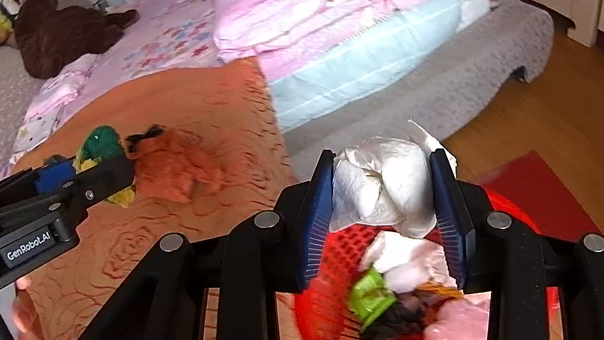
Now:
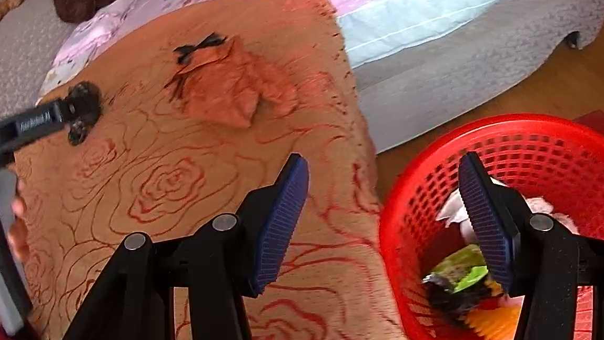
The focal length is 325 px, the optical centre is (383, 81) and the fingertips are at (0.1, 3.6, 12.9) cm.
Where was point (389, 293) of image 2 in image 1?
[298, 336]
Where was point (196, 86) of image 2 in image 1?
[144, 169]
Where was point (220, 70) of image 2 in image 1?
[161, 157]
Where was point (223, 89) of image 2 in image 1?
[165, 173]
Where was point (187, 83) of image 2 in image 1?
[137, 166]
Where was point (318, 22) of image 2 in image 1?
[247, 101]
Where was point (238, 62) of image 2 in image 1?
[174, 150]
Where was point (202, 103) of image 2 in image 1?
[150, 183]
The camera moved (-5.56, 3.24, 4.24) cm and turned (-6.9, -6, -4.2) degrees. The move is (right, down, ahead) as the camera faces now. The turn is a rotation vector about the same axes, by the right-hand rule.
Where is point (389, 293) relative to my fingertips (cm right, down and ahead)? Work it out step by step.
Match in image 1: (298, 336)
Lens distortion: too large to triangulate
Depth by eye ≈ 13.6 cm
Right of the camera ≈ 0.3 cm
Down from the camera ≈ 10.5 cm
From the fingertips = (right, down, depth) − fingertips = (0.3, 10.5, 13.6) − (0.1, 3.6, 12.9) = (0.2, 6.9, 0.7) cm
Is that point where the fingertips would close? no
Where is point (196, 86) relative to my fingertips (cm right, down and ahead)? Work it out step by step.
Match in image 1: (144, 169)
Lens distortion: too large to triangulate
Depth by eye ≈ 20.7 cm
Right of the camera ≈ -13.5 cm
Down from the camera ≈ 0.3 cm
From the fingertips = (right, down, depth) − fingertips = (-13.5, 0.3, 20.7) − (0.1, 3.6, 12.9) = (-13.6, -3.3, 7.8) cm
Is that point where the fingertips would close? no
